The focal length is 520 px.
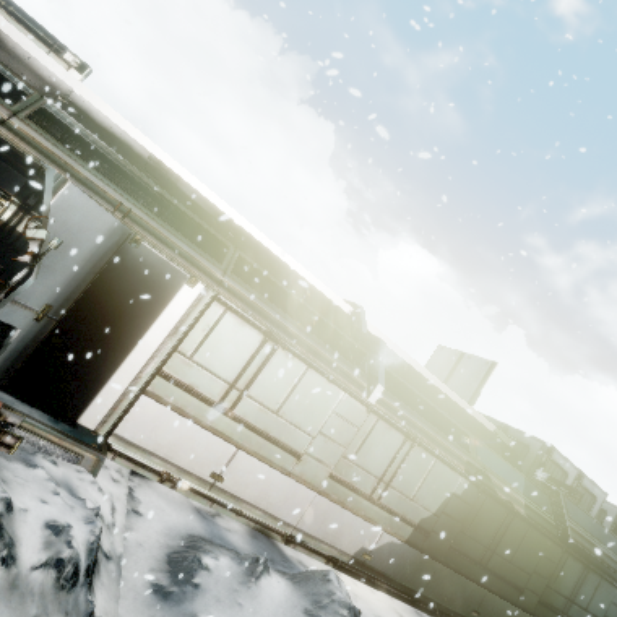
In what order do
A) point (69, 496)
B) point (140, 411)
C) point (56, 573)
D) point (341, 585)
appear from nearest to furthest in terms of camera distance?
point (56, 573) < point (69, 496) < point (341, 585) < point (140, 411)

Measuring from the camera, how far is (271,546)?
9.03 metres

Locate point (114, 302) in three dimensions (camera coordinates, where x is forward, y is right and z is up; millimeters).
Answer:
(8099, -2780, 73)

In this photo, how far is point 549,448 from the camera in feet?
47.6

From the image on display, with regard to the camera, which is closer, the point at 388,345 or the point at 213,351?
the point at 213,351

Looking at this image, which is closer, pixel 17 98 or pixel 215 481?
pixel 215 481

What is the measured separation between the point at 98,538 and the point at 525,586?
10.8 m

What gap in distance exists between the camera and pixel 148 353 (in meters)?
8.36

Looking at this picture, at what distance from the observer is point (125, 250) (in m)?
8.07

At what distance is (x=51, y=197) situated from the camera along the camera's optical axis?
683 centimetres

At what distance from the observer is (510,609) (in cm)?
1186

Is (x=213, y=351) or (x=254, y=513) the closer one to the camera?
(x=213, y=351)

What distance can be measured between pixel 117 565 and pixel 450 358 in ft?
52.9

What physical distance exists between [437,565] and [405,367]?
15.0 feet

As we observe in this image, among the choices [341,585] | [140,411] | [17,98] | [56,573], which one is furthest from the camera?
[17,98]

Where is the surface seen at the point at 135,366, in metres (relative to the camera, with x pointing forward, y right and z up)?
(8.31, -2.55, -0.89)

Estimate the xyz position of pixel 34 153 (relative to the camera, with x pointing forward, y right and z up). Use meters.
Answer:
(7.71, -3.68, 2.12)

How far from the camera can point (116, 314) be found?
26.7 feet

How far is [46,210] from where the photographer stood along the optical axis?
6.93m

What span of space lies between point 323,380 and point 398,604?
5044 mm

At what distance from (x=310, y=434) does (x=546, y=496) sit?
8.13 m

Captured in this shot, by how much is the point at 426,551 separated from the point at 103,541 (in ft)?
22.8

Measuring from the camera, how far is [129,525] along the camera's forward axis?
709cm
